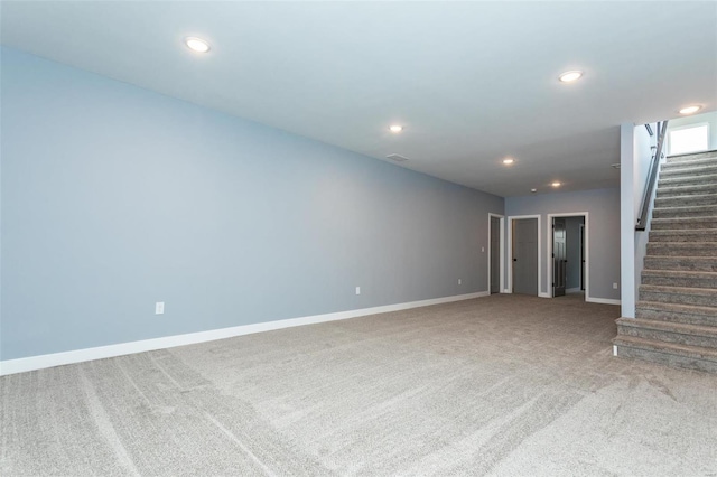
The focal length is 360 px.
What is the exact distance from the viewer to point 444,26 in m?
2.50

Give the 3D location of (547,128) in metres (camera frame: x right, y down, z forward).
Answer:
(2.35, -1.37, 4.46)

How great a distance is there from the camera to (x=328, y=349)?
3.75 m

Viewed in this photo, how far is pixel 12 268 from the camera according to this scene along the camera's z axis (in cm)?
293

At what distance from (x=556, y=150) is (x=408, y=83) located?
10.4 feet

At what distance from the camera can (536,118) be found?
13.6ft

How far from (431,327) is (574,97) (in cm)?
317

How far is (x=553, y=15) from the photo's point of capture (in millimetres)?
2367

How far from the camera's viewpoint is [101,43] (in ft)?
9.34

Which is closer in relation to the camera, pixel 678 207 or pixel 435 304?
pixel 678 207

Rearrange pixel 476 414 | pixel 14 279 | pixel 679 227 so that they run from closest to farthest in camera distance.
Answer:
pixel 476 414 < pixel 14 279 < pixel 679 227

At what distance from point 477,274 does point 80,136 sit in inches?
303

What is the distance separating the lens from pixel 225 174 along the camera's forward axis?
4.22 metres

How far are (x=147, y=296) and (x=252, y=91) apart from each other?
231cm

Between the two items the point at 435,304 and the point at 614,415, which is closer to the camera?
the point at 614,415

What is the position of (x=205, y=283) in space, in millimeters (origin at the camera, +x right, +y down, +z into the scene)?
(-1712, 508, 4020)

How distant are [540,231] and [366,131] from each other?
6.17 m

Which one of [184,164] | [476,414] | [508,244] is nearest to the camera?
[476,414]

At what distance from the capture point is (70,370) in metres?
3.00

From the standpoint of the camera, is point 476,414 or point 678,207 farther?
point 678,207

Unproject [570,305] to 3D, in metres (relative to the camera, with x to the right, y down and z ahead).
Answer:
(4.35, 1.37, 7.36)

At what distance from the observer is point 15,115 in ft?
9.74

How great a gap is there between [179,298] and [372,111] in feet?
9.62
